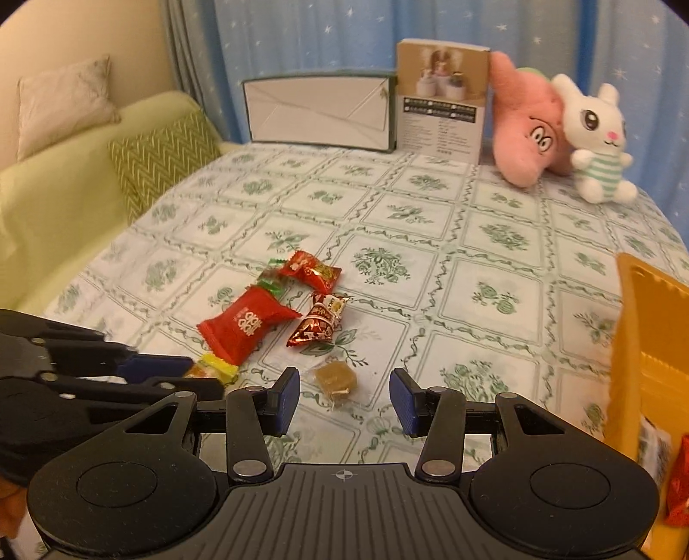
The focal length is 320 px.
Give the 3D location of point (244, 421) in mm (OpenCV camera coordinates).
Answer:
(-25, 31, 76)

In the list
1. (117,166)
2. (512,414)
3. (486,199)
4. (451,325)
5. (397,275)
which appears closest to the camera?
(512,414)

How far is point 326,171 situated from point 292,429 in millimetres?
350

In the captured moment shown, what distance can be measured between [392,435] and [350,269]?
150 millimetres

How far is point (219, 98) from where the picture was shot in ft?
3.629

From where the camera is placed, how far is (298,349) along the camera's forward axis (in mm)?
223

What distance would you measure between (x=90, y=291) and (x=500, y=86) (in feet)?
1.955

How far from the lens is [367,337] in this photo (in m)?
0.227

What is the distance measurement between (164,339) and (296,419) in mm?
134

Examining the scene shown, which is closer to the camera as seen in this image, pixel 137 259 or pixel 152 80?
pixel 137 259

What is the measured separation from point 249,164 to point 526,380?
0.475 meters

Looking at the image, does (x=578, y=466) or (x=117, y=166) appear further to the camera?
(x=117, y=166)

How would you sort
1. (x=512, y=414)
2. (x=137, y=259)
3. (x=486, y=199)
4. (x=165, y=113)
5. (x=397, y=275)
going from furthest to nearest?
(x=165, y=113) → (x=486, y=199) → (x=137, y=259) → (x=397, y=275) → (x=512, y=414)

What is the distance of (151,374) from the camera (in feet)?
0.541

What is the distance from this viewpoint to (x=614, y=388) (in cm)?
16.0

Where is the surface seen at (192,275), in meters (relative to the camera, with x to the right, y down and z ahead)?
(-0.145, -0.022, 0.288)

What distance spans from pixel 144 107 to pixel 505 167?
131.0cm

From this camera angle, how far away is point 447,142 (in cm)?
43.2

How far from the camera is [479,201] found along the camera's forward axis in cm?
34.8

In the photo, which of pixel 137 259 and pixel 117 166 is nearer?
pixel 137 259

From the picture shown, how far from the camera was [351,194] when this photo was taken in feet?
1.209

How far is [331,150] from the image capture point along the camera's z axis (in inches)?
19.09

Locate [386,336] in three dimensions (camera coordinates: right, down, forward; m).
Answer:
(0.030, 0.027, 0.227)
